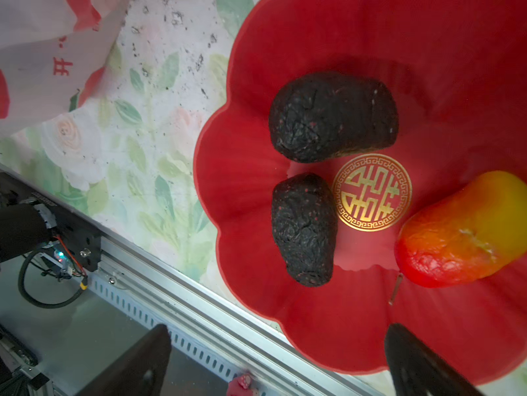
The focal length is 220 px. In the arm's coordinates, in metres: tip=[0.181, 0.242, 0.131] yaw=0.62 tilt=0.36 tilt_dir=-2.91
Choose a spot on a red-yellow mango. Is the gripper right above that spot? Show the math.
Red-yellow mango: pixel (468, 230)
Where the gripper would land: (310, 254)
Gap right in the picture ≈ 0.087 m
Gap up in the picture ≈ 0.027 m
Picture right, in the arm's axes = (cos(yaw), sin(yaw)) = (cos(0.62), sin(0.62)) = (0.814, 0.581)
Picture up, in the arm's axes = (-sin(yaw), cos(yaw)) = (-0.581, 0.814)
Move = gap right * picture right + gap up * picture up = 0.087 * (0.814, 0.581) + 0.027 * (-0.581, 0.814) = (0.055, 0.073) m
Target = tip + move = (0.181, 0.242) + (0.055, 0.073) = (0.236, 0.315) m
Length of the move = sqrt(0.055^2 + 0.073^2) = 0.091 m
Lined up (within 0.02 m)? 0.091 >= 0.02, so no
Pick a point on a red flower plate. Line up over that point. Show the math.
Red flower plate: pixel (480, 69)
Where the gripper would land: (310, 254)
Gap right in the picture ≈ 0.083 m
Gap up in the picture ≈ 0.107 m
Picture right, in the arm's axes = (cos(yaw), sin(yaw)) = (cos(0.62), sin(0.62)) = (0.814, 0.581)
Picture up, in the arm's axes = (-sin(yaw), cos(yaw)) = (-0.581, 0.814)
Move = gap right * picture right + gap up * picture up = 0.083 * (0.814, 0.581) + 0.107 * (-0.581, 0.814) = (0.005, 0.135) m
Target = tip + move = (0.181, 0.242) + (0.005, 0.135) = (0.186, 0.377) m
Length of the move = sqrt(0.005^2 + 0.135^2) = 0.135 m
Lined up already (within 0.02 m)? 0.135 >= 0.02, so no
